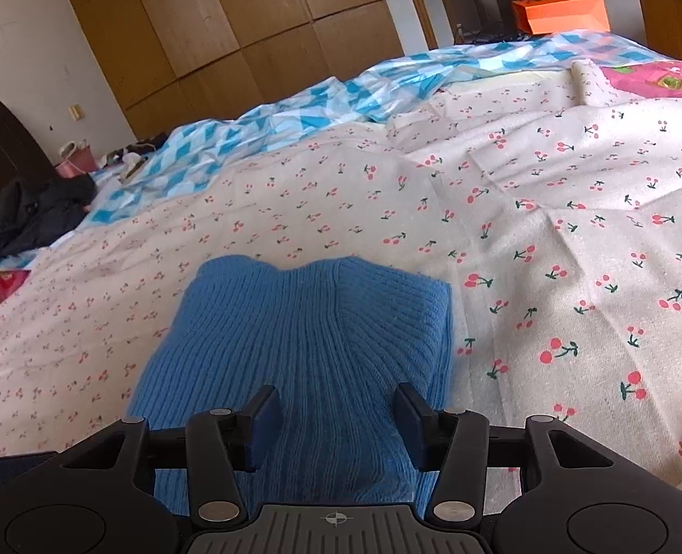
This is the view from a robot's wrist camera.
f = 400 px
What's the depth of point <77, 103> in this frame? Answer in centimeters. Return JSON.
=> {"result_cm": 165.0}
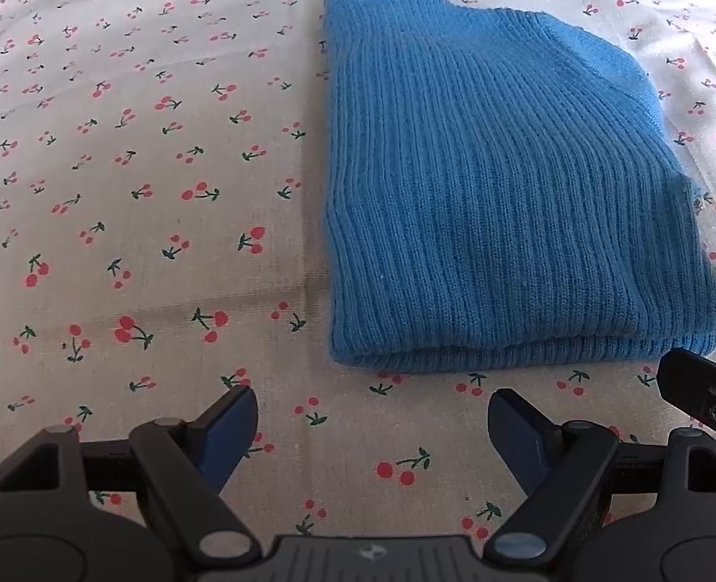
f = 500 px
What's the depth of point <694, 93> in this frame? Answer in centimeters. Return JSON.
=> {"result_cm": 25.8}
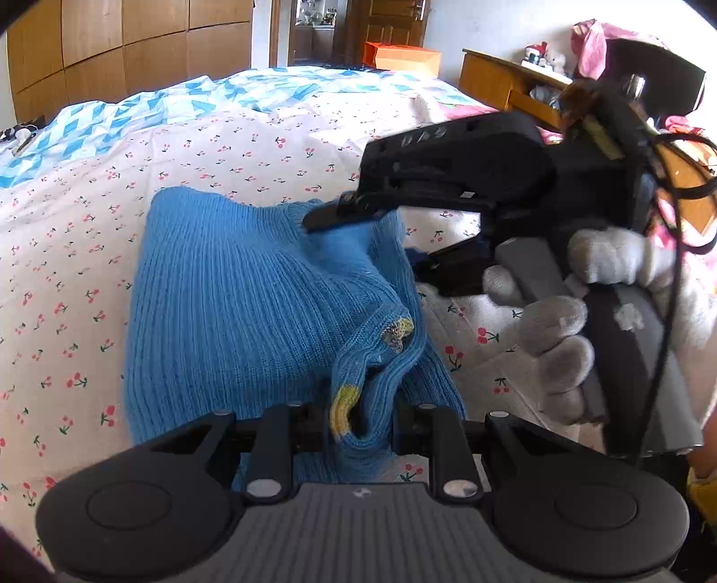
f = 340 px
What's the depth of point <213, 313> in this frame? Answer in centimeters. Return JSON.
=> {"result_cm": 16.4}
